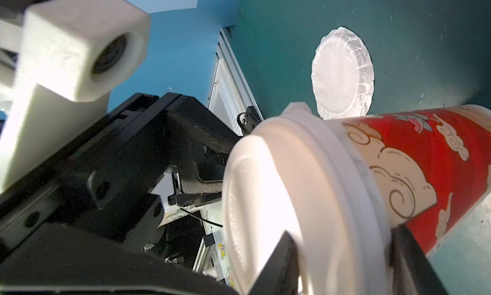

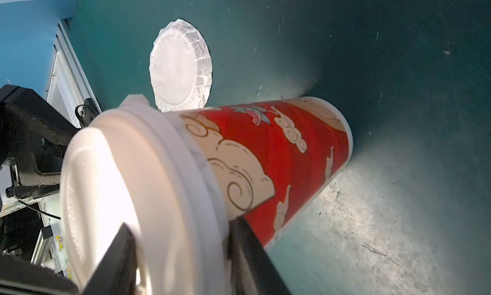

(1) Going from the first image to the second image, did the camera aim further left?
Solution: No
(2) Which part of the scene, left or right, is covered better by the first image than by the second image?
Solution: Left
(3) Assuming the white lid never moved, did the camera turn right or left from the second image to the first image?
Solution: Left
